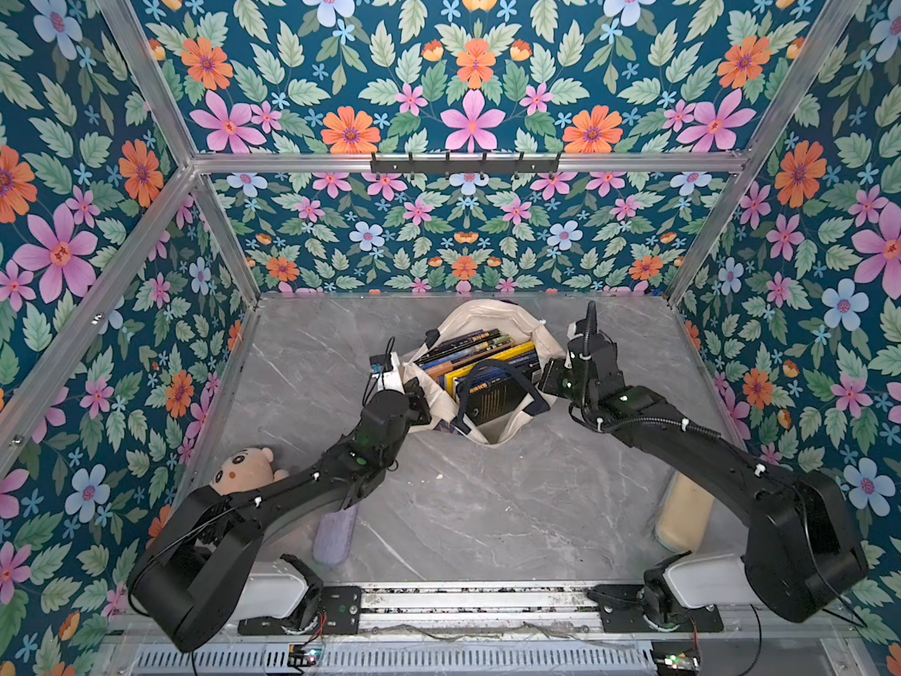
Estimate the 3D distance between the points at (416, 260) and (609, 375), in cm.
66.0
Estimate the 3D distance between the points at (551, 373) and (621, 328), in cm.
47.4
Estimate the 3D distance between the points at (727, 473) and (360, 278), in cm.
95.9
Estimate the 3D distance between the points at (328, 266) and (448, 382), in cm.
51.6
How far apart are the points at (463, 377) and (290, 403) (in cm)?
41.8
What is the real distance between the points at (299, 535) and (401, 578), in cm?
21.0
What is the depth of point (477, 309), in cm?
87.1
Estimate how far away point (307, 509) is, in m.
0.540
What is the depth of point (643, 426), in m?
0.584
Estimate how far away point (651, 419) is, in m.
0.586
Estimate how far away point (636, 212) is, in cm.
106.9
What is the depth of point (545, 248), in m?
1.151
